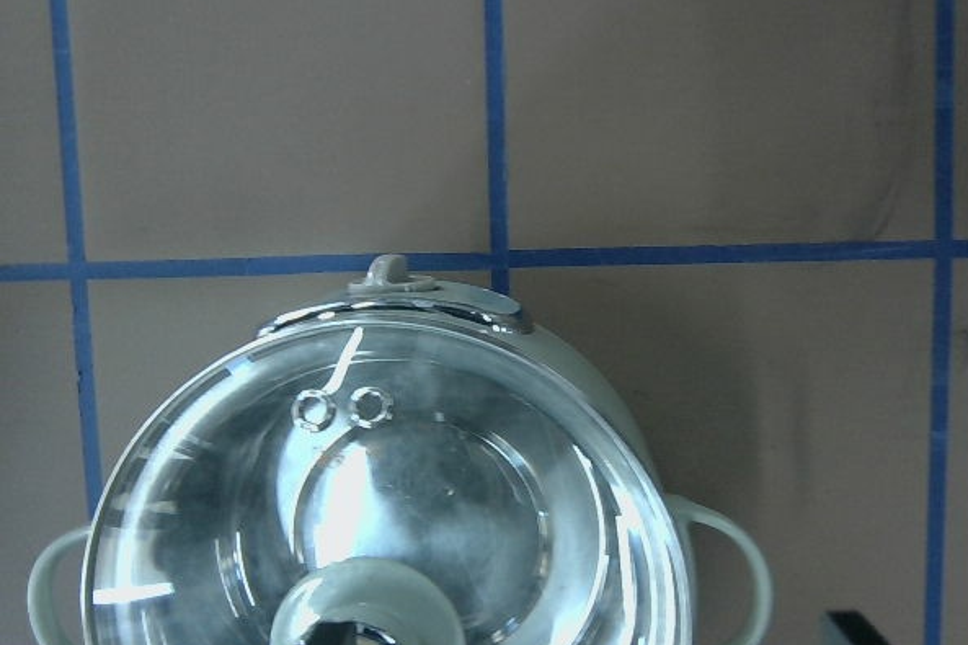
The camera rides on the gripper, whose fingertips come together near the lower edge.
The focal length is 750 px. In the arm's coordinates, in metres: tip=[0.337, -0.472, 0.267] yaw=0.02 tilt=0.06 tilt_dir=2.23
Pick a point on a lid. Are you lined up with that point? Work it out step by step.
Lid: at (400, 440)
Where the gripper would land: (568, 453)
Offset right in the image ≈ -0.085 m
Offset up in the image ≈ 0.005 m
Image right, in the arm's axes = (cos(yaw), sin(yaw)) = (cos(0.02), sin(0.02)) = (1.000, 0.020)
Image up, in the arm's axes = (-sin(yaw), cos(yaw)) = (-0.020, 1.000)
Move = offset right × image right + offset up × image up = -0.085 × (1.000, 0.020) + 0.005 × (-0.020, 1.000) = (-0.085, 0.003) m
Target = tip + move = (0.337, -0.472) + (-0.085, 0.003) = (0.252, -0.469) m
Length of the move = √((-0.085)² + 0.003²) = 0.085 m
Lined up (within 0.02 m)? 0.085 ≥ 0.02, so no
